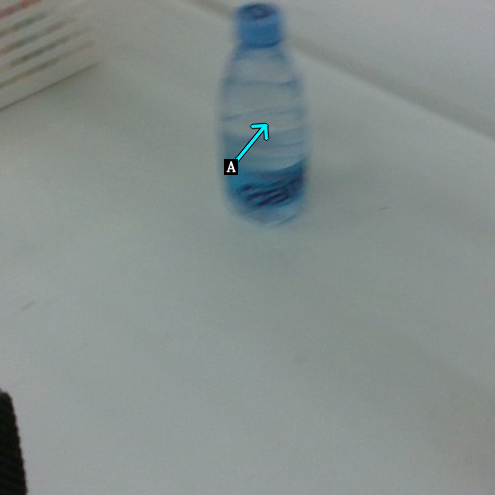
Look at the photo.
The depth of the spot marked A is 0.464 m.
